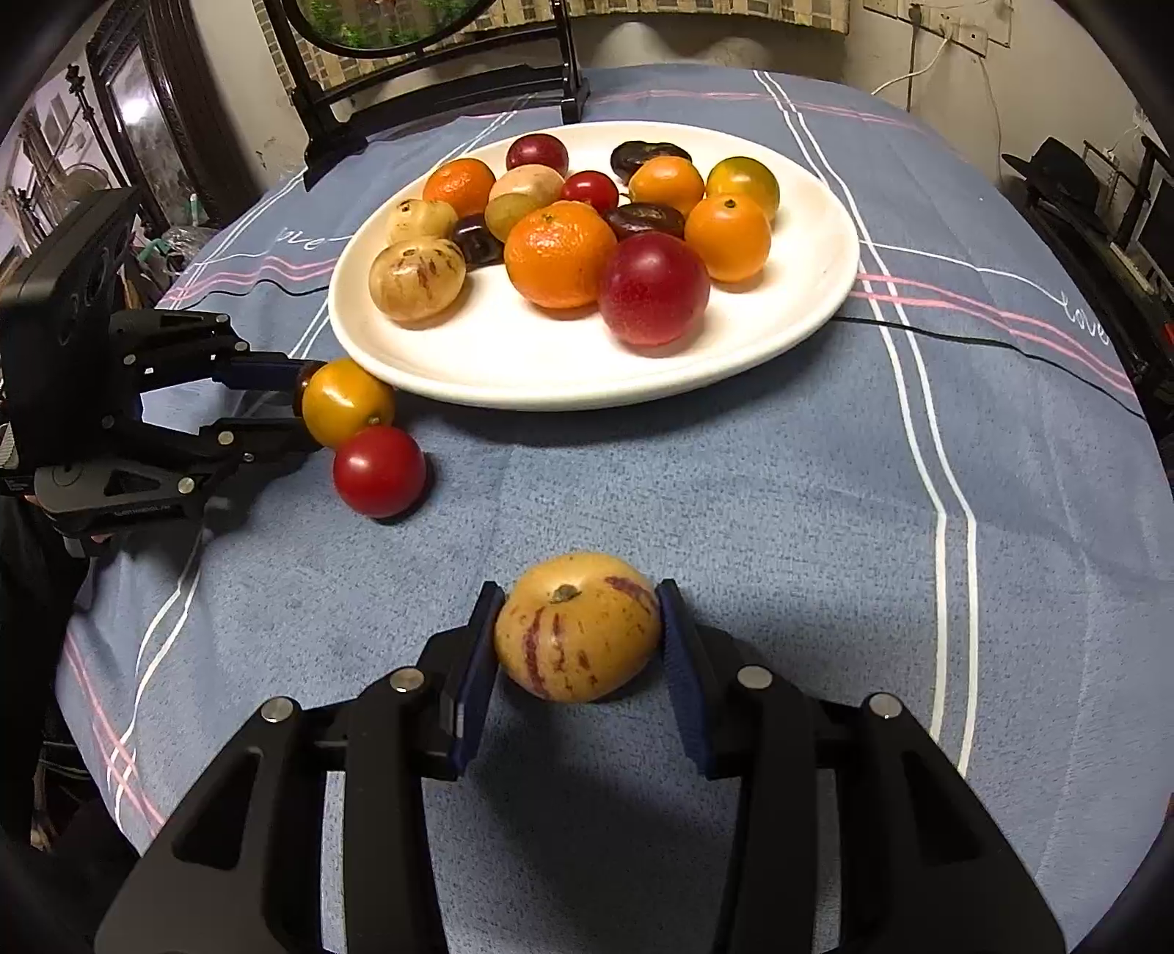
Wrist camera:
(1) Treated as a south-up map, would the dark maroon plum-like fruit at column 654, row 289 lie to the north of the red tomato at column 381, row 472?
Solution: no
(2) Which side of the dark maroon plum-like fruit at column 654, row 289 needs a block so the red tomato at column 381, row 472 can't slide sideways into it, left or right, from the camera's view?
Solution: left
(3) If I tell a helper to swap the dark maroon plum-like fruit at column 654, row 289 with the red tomato at column 381, row 472, in which direction would they carry the red tomato at column 381, row 472 across the image, left or right?
Solution: right
